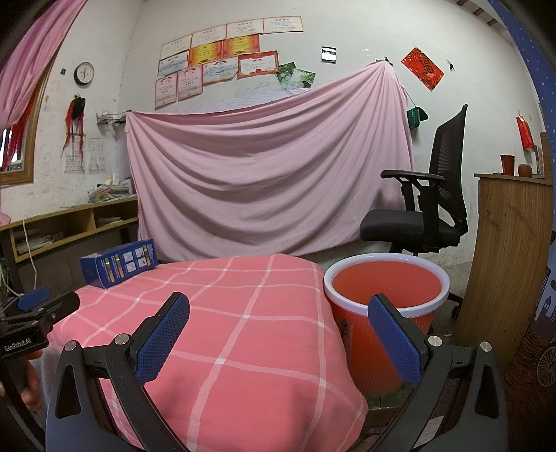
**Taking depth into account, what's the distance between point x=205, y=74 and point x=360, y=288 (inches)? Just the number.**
60.8

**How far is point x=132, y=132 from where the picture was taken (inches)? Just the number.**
44.1

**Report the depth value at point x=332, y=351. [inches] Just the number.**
8.5

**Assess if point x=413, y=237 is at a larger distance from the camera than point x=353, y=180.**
No.

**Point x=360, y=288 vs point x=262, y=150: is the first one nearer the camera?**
Yes.

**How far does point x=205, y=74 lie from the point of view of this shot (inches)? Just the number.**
44.1

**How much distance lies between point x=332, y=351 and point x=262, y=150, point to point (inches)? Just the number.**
45.7

